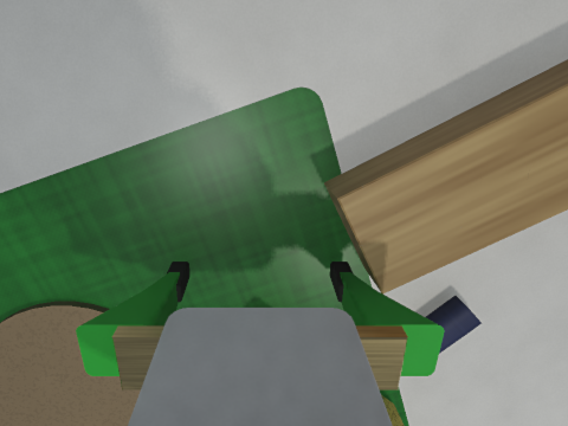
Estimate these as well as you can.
Question: From the camera, how far is the coaster at pixel (46, 372)?
(a) 11.9in
(b) 20.7in
(c) 6.8in
Answer: (c)

Question: What's the z-distance of the spot at pixel (12, 14) from the camera?
(a) 21.9in
(b) 8.2in
(c) 5.0in
(d) 13.4in
Answer: (c)

Question: depth from camera for the block at pixel (495, 167)
(a) 3.0in
(b) 5.5in
Answer: (b)

Question: How far away from the viewer does the spot at pixel (430, 303) sit?
(a) 4.4in
(b) 7.4in
(c) 12.4in
Answer: (b)

Question: Is the spot at pixel (241, 355) or is the spot at pixel (395, 115) the farther one from the camera?
(a) the spot at pixel (241, 355)
(b) the spot at pixel (395, 115)
Answer: (b)

Question: depth of the spot at pixel (335, 94)
(a) 3.2in
(b) 5.9in
Answer: (b)

Question: Guess how far the spot at pixel (311, 70) is from the lens.
(a) 5.7in
(b) 11.7in
(c) 24.1in
Answer: (a)

